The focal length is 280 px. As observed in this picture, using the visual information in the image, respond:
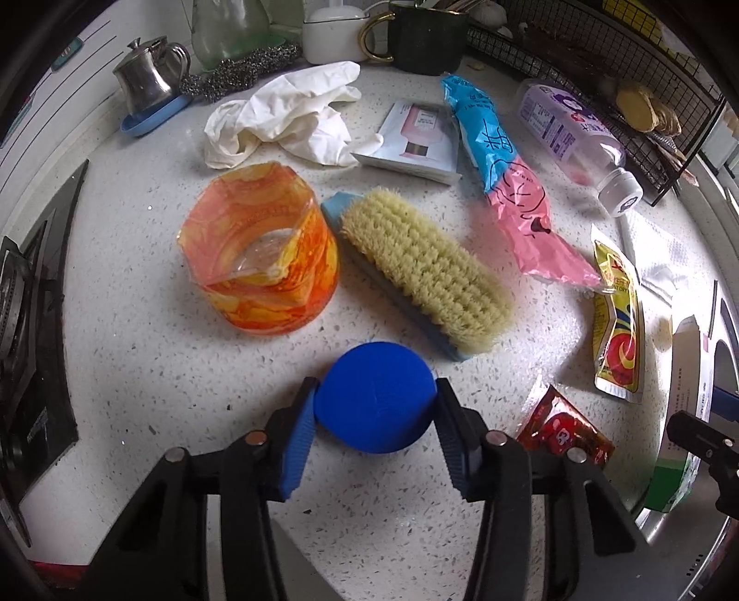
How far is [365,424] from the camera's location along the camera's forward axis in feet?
0.312

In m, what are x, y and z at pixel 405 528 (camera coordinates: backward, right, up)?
(-0.098, 0.014, -0.098)

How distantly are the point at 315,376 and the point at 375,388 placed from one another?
0.035 metres

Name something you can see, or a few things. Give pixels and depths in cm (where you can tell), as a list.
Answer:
- pink-and-blue wrapper [507, 185]: 14.6 cm
- red sauce sachet [563, 425]: 10.8 cm
- orange film cup [261, 259]
- round blue lid [374, 395]: 9.9 cm
- speckled white bench [138, 360]: 12.2 cm
- scrub brush [418, 273]: 11.1 cm

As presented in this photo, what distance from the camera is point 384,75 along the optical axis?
0.220 m

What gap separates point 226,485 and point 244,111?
179 mm

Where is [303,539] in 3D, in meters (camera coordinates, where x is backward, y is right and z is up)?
(-0.096, -0.032, -0.106)

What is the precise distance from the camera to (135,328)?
0.129m

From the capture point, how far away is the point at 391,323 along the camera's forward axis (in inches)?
5.15

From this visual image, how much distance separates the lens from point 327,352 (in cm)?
12.6

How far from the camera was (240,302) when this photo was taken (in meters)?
0.091

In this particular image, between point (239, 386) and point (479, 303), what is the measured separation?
0.114m

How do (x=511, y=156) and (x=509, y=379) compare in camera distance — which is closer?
(x=509, y=379)

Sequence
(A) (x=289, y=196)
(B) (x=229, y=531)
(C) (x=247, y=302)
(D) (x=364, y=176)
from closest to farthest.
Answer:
(B) (x=229, y=531), (C) (x=247, y=302), (A) (x=289, y=196), (D) (x=364, y=176)

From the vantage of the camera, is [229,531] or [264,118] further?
[264,118]

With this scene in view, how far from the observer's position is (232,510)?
0.045 meters

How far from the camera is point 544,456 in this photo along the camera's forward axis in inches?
2.47

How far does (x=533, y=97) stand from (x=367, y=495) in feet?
0.945
